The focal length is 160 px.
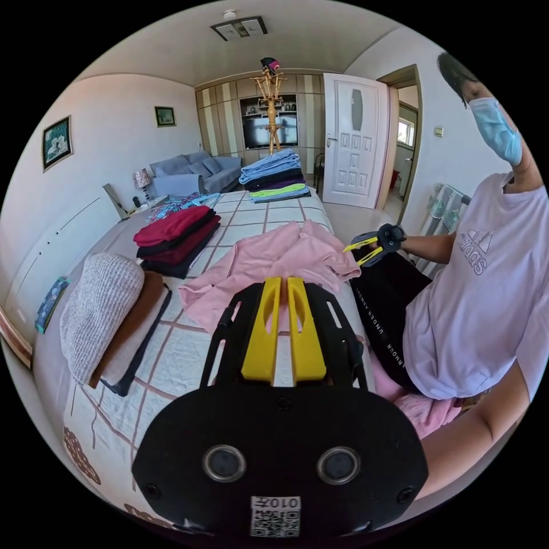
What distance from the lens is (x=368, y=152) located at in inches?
82.86

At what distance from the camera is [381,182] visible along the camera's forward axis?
8.116 feet

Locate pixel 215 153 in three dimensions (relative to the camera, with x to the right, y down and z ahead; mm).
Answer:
(-1835, -3894, 3829)

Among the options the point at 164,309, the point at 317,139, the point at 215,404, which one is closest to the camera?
the point at 215,404

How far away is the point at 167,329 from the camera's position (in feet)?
1.676

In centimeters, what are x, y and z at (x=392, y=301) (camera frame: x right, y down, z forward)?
(51.1, 8.9, 59.3)

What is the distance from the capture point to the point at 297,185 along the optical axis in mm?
1184

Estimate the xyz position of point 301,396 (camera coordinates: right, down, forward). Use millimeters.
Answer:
(9, 42, 49)

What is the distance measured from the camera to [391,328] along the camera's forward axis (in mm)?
532

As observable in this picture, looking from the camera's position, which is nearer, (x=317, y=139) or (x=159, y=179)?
(x=159, y=179)

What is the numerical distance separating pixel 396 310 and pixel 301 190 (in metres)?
1.135

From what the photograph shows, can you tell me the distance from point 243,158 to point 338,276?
5.102m

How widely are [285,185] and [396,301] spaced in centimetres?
113.9

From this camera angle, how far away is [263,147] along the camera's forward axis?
371.9 centimetres

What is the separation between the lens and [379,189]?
2587 mm

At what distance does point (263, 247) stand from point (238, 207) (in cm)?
65.5

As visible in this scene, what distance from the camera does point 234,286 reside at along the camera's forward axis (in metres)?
0.614

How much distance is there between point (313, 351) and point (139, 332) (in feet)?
2.039

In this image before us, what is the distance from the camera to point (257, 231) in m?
0.914

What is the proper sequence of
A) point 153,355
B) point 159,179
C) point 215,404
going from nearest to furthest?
point 215,404
point 153,355
point 159,179

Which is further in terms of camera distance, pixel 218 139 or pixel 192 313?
pixel 218 139

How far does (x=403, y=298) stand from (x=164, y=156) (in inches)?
172.33

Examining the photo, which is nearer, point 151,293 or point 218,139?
point 151,293
